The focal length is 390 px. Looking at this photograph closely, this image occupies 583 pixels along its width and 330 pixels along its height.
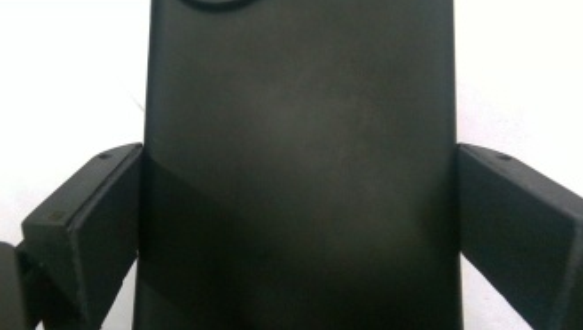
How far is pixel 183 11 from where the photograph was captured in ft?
0.270

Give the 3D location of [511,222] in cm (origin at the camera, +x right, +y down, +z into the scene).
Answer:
(4.0, 1.0, 7.4)

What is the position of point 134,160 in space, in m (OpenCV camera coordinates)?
(-0.032, -0.001, 0.076)

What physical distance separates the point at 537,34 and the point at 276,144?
0.159m

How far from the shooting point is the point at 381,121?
8.5 cm

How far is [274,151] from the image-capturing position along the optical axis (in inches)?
3.21

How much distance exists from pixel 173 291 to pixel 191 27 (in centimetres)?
5.7

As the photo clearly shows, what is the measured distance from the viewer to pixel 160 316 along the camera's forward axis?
0.080 metres

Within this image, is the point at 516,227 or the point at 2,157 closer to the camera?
the point at 516,227

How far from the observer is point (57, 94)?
0.184m

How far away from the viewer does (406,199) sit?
0.084m

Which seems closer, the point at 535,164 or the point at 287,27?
the point at 287,27

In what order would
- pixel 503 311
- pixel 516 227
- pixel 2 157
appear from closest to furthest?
pixel 516 227 → pixel 503 311 → pixel 2 157

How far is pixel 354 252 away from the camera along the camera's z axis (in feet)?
0.269

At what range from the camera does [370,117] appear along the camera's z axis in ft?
0.277

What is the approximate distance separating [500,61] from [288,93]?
135 mm
